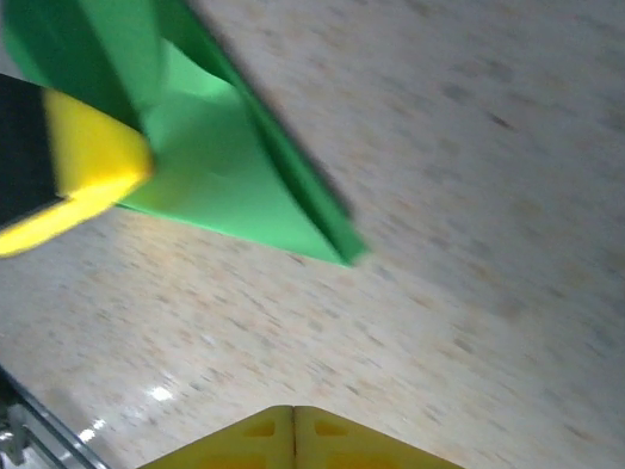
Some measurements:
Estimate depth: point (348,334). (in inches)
5.5
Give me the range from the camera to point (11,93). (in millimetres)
138
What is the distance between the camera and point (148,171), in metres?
0.171
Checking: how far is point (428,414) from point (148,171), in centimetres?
12.6
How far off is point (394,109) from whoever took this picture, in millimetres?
117
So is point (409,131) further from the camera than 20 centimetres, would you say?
No
